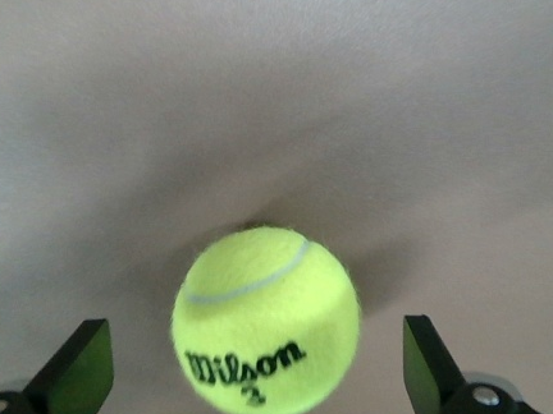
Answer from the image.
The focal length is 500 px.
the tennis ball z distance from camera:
6in
